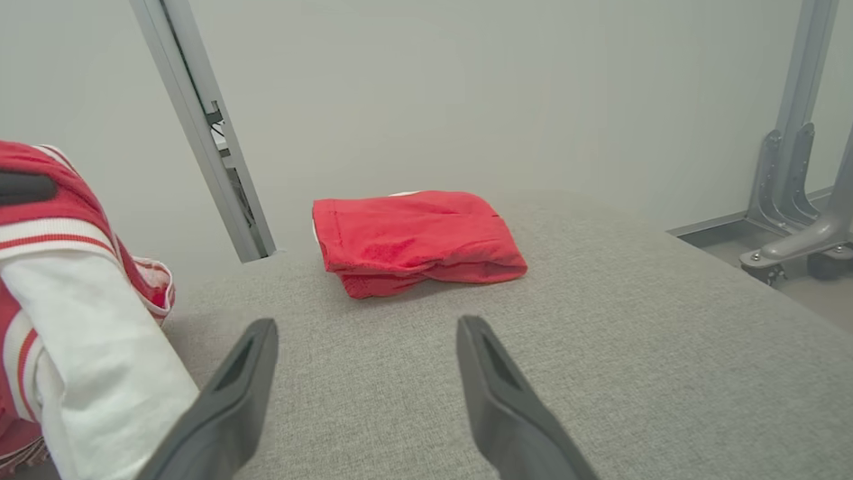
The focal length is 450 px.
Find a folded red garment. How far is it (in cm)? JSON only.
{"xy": [417, 242], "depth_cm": 33.6}
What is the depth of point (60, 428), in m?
0.175
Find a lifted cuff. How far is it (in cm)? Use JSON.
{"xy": [42, 228], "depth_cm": 18.1}
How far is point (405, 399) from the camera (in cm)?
25.4
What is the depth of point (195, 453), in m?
0.071
